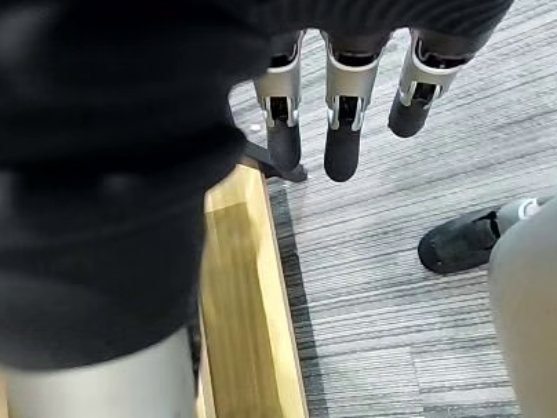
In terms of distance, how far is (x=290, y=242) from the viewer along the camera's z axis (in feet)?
2.10

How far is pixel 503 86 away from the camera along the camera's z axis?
1.627 ft

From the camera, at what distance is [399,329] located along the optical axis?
21.54 inches

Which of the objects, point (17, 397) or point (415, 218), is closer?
point (17, 397)

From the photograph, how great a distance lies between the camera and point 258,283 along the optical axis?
544 millimetres

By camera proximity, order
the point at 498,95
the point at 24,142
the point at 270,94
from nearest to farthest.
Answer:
the point at 24,142 → the point at 270,94 → the point at 498,95

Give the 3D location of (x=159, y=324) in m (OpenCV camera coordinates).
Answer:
(-0.017, 0.017, 0.063)

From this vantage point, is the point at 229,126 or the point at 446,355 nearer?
the point at 229,126

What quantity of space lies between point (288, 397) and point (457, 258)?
10.48 inches

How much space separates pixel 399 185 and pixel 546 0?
29.2 cm

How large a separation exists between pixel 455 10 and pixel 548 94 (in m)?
0.50

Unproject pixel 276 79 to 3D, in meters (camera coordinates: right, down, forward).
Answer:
(-0.001, -0.039, 0.122)

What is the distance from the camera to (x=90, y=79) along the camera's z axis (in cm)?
4.1

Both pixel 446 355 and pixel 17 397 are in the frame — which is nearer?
pixel 17 397

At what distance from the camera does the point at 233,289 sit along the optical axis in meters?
0.56

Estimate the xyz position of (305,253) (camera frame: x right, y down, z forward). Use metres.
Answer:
(0.041, 0.065, 0.625)

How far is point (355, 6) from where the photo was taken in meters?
0.07

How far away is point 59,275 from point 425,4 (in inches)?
2.89

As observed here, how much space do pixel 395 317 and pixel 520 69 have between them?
0.35 m

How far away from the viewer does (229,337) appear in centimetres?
55.2

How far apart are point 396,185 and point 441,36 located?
0.48 metres

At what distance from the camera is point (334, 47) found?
114 mm

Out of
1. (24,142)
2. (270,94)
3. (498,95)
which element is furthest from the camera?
(498,95)
